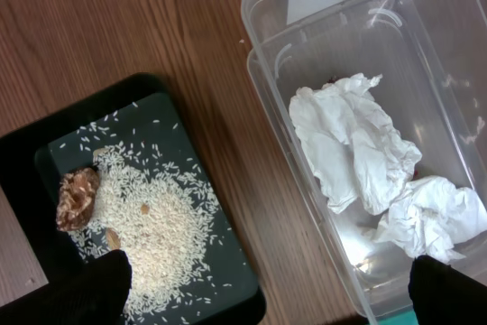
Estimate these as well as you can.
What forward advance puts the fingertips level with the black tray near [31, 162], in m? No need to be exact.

To be level with the black tray near [31, 162], the gripper must still advance 0.21 metres.

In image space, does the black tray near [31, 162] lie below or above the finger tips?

The black tray near [31, 162] appears above the finger tips in the frame.

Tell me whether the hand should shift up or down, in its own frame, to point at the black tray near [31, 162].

To aim directly at the black tray near [31, 162], the end effector must shift, in its own frame, down.

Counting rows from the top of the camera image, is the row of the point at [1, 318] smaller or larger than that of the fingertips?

The row number is larger for the point at [1, 318].

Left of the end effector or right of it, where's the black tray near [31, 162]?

To bring the tool in line with the black tray near [31, 162], nudge it left.

